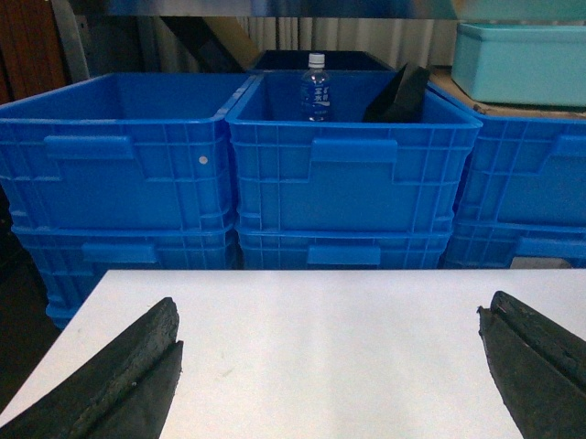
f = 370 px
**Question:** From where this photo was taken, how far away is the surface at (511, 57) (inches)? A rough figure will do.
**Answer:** 21 inches.

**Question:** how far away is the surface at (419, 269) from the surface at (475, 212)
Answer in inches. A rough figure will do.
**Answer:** 5 inches.

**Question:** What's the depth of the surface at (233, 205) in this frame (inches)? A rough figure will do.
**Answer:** 21 inches.

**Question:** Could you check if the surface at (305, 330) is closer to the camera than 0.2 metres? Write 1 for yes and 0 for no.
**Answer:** 0

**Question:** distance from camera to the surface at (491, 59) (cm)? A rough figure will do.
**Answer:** 53 centimetres.

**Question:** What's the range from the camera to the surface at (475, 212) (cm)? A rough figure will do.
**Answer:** 55 centimetres.

